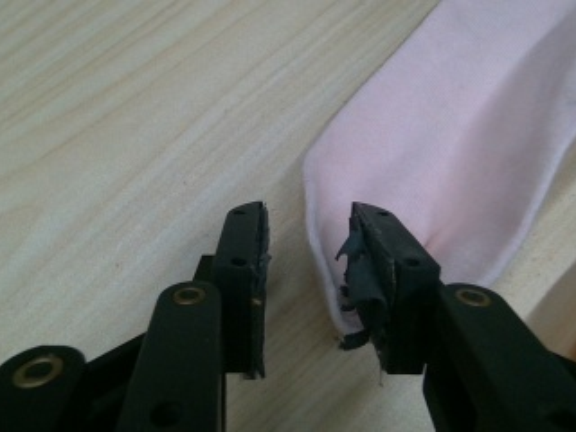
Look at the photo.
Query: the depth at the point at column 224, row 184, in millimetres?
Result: Looks like 124 mm.
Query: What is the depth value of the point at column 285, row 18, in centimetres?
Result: 14.4 cm.
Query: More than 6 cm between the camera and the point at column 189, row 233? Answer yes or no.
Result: yes
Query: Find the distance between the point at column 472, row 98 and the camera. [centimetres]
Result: 13.5 cm.
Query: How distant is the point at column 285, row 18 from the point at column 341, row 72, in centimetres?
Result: Around 3.1 cm, point to point.
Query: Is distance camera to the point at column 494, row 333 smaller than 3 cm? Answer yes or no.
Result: no
